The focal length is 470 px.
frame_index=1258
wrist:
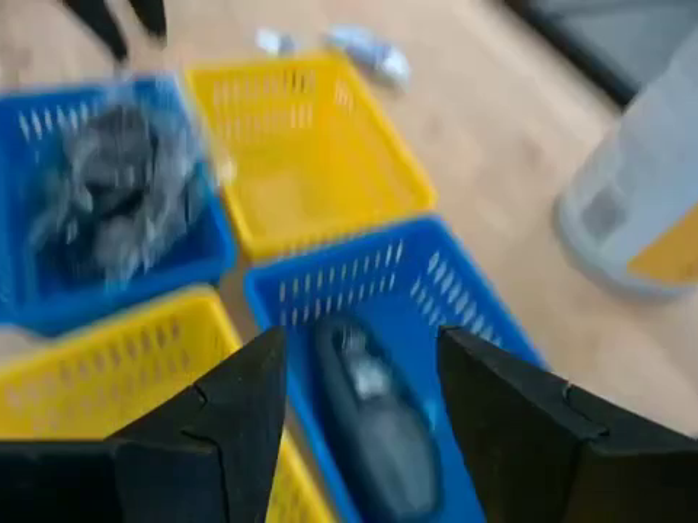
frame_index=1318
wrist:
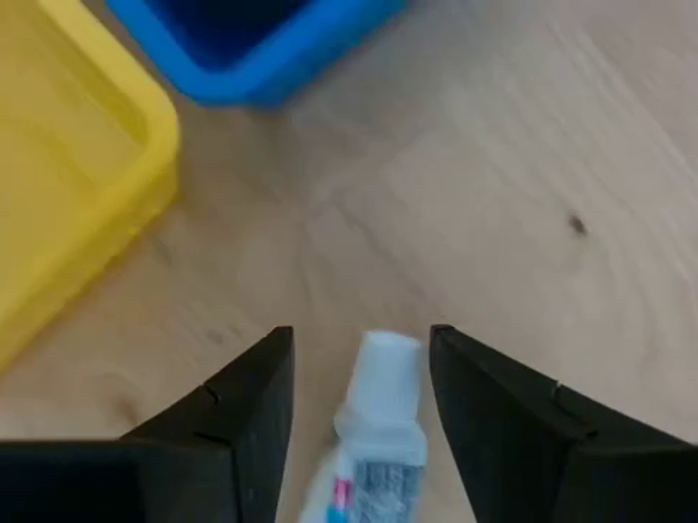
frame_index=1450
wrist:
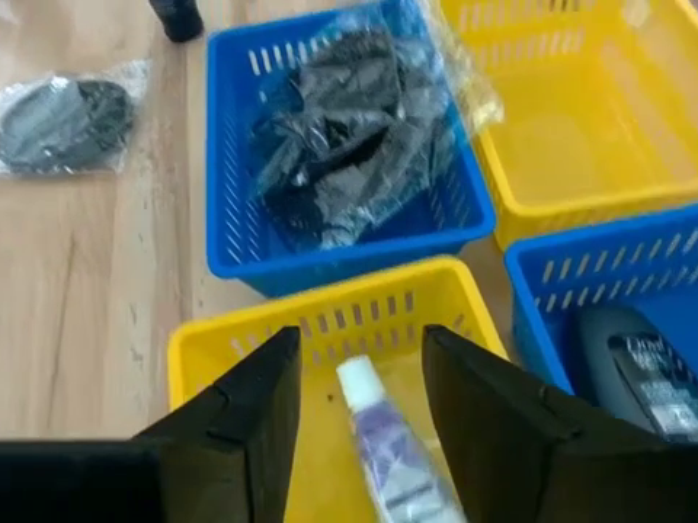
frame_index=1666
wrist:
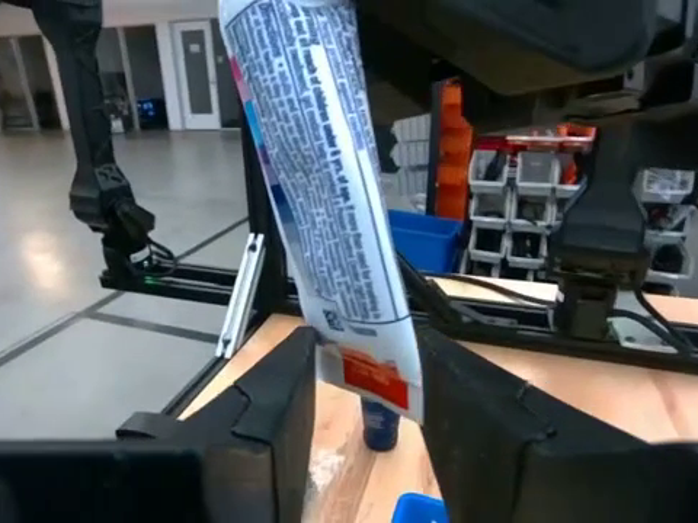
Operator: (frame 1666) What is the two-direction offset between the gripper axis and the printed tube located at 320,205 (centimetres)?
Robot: 0.9 to the left and 3.3 up
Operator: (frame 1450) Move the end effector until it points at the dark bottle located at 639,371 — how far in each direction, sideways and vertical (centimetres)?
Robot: 10.6 to the right and 4.0 down
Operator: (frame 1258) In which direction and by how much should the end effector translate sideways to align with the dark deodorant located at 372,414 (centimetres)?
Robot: 1.5 to the right
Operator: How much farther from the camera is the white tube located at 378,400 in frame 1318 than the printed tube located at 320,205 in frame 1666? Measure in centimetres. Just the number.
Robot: 2.3
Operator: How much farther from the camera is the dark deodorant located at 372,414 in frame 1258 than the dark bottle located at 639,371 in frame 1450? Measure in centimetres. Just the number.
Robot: 3.8
